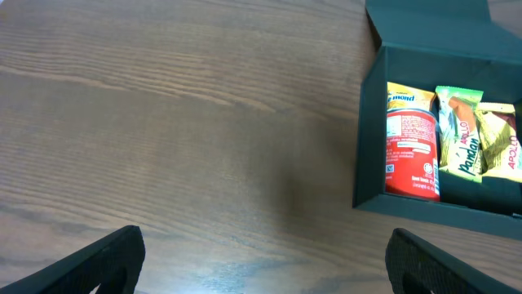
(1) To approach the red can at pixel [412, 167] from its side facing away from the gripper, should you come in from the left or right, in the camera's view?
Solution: Right
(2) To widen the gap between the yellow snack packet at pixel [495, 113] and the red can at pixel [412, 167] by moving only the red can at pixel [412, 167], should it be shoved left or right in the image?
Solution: Left
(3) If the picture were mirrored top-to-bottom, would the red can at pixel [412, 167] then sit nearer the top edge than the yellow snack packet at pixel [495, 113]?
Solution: Yes
